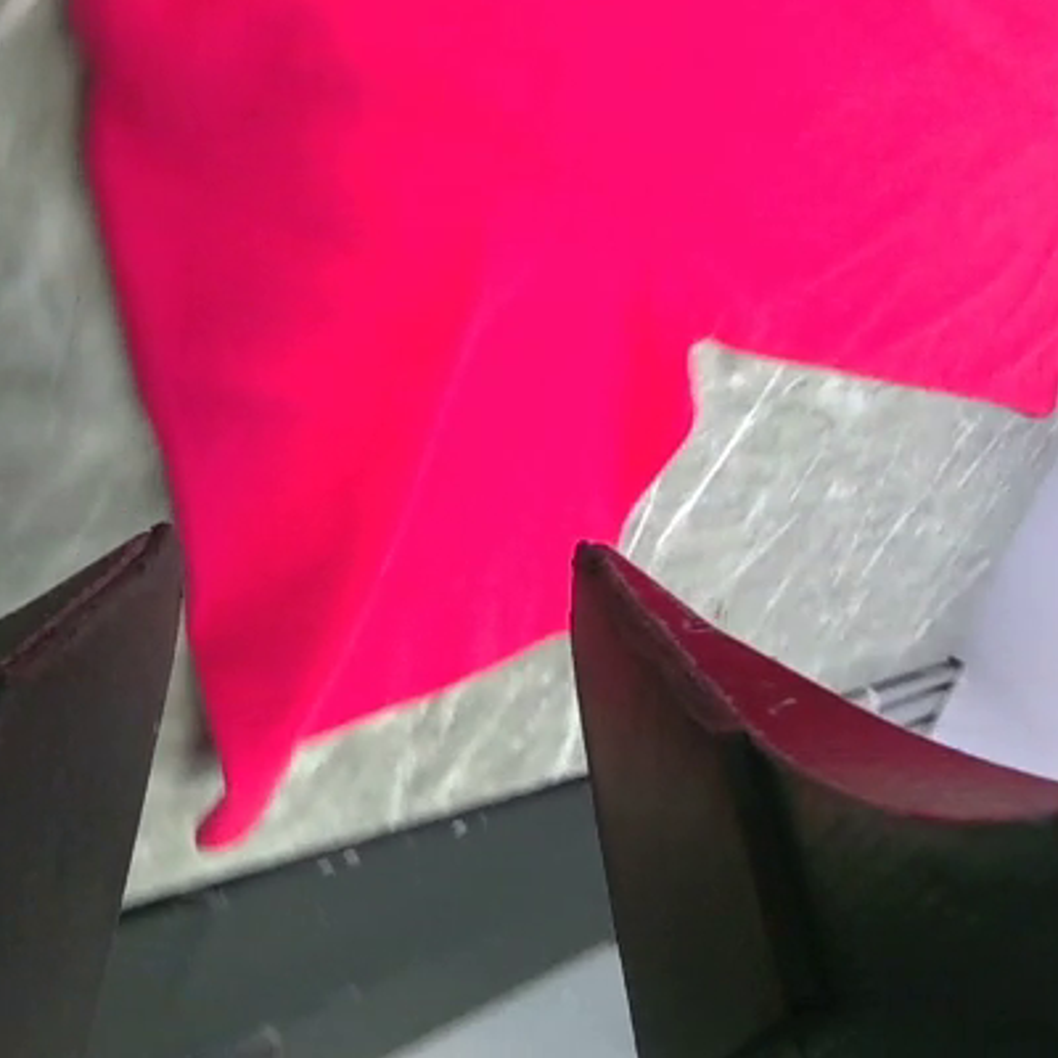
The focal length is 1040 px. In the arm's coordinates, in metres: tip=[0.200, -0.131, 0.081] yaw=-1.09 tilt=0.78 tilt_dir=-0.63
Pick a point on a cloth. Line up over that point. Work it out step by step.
Cloth: at (498, 99)
Where the gripper would land: (127, 370)
Gap right in the picture ≈ 0.093 m
Gap up in the picture ≈ 0.036 m
Picture right, in the arm's axes = (cos(yaw), sin(yaw)) = (cos(-1.09), sin(-1.09)) = (0.462, -0.887)
Picture up, in the arm's axes = (-sin(yaw), cos(yaw)) = (0.887, 0.462)
Move = gap right · picture right + gap up · picture up = 0.093 · (0.462, -0.887) + 0.036 · (0.887, 0.462) = (0.075, -0.066) m
Target = tip + move = (0.200, -0.131) + (0.075, -0.066) = (0.275, -0.197) m
Length of the move = √(0.075² + (-0.066)²) = 0.100 m
Lined up to begin with (within 0.02 m)? 0.100 ≥ 0.02, so no
